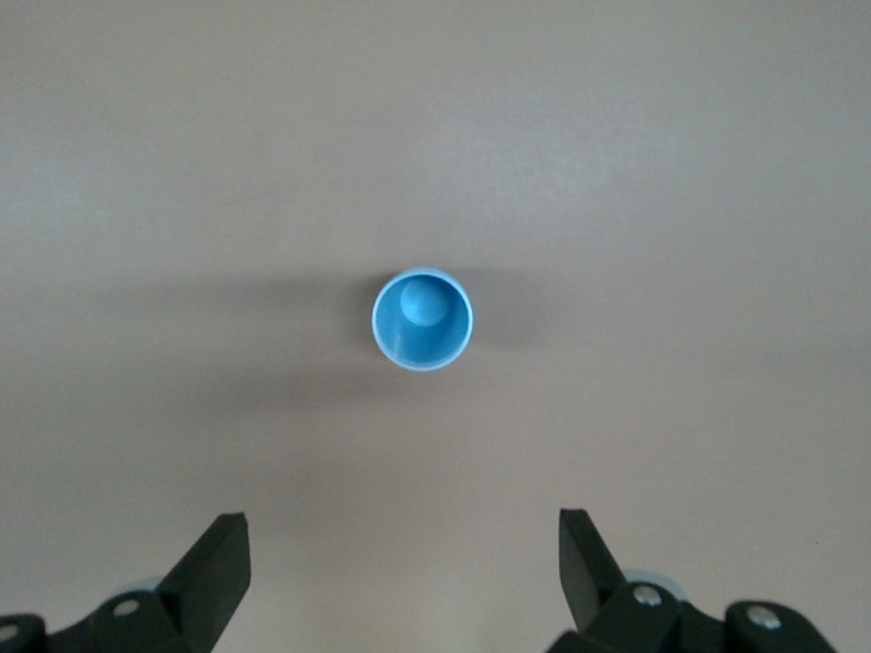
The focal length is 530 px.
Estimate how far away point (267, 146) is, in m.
0.47
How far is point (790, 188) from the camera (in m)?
0.47
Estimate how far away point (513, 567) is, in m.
0.56
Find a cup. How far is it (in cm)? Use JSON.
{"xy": [422, 312], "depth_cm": 50.1}
